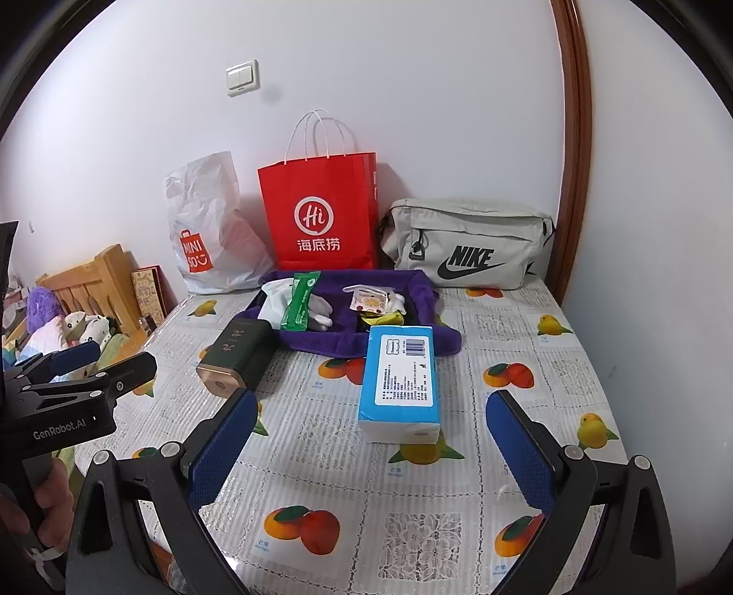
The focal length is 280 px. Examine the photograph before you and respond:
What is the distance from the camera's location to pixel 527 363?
39.9 centimetres

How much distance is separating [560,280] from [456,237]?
0.379 m

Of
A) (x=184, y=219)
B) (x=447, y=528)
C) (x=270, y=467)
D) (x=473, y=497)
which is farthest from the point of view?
(x=184, y=219)

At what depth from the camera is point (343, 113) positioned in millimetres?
526

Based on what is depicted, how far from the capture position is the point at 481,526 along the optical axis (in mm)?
214

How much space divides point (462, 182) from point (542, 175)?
0.219m

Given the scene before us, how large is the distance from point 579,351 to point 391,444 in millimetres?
371

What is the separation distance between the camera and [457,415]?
0.340m

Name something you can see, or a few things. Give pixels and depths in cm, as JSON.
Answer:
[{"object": "purple cloth tray", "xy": [425, 293], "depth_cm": 50.6}, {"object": "dark tin", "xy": [236, 359], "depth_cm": 35.5}, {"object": "white cloth", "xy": [274, 293], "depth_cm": 48.3}, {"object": "green packet", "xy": [300, 300], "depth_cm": 47.4}, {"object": "blue tissue pack", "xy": [401, 382], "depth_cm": 32.0}]

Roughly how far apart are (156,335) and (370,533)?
593mm

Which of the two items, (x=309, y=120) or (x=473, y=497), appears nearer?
(x=473, y=497)

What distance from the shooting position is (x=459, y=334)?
43.8cm

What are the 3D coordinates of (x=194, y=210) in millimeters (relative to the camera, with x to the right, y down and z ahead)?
(-374, -210, 479)

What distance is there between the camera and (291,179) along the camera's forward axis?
51.1 cm

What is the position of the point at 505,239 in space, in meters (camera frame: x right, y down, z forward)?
(0.273, -0.147, 0.525)

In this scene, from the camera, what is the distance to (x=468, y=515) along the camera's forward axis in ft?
0.744

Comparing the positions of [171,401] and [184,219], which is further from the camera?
[184,219]

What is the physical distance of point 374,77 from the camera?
0.470 meters
